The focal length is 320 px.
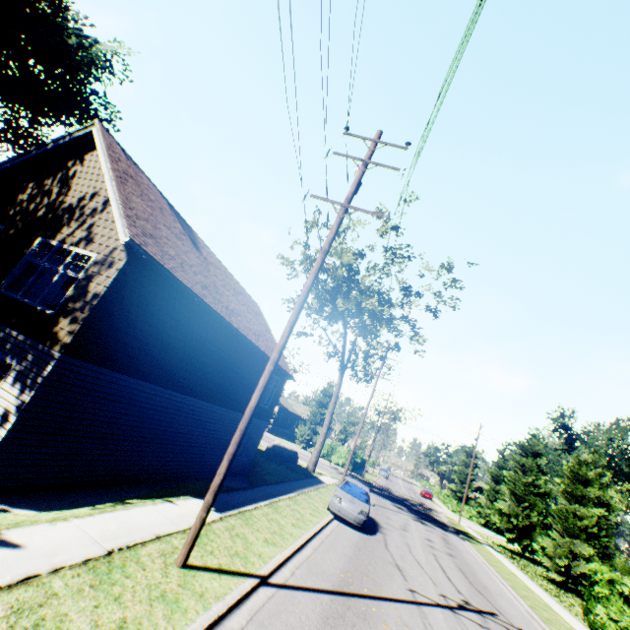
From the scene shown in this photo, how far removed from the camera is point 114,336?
9.31 metres

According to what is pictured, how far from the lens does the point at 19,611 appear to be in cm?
375

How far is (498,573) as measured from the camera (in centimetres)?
1830

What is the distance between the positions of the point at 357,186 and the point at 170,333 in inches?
316

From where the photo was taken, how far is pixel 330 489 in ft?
70.7

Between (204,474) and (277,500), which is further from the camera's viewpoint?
(204,474)

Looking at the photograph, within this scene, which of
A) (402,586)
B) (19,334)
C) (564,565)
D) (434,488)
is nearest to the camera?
(19,334)

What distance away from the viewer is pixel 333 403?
29.2 meters

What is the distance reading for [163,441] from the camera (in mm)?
12477

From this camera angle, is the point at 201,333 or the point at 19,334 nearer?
the point at 19,334

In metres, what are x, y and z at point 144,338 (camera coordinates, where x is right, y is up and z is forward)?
(-5.58, -0.76, 10.29)

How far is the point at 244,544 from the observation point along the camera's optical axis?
7.97 meters

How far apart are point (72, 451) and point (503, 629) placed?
14.6 meters

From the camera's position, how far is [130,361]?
10.0 m

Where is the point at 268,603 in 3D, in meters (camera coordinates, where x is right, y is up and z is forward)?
(-0.92, -5.69, 6.21)

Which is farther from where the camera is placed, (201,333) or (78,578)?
(201,333)

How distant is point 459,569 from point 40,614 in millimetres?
18139

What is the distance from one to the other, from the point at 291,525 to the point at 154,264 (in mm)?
9837

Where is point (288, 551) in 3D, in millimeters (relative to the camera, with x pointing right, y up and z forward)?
(-721, -6547, 8711)

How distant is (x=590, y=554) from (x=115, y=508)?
3159 centimetres

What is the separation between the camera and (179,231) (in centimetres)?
1433

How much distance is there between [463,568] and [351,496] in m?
7.06

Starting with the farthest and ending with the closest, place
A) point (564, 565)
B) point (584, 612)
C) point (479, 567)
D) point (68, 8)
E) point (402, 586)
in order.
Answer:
point (564, 565), point (68, 8), point (479, 567), point (584, 612), point (402, 586)
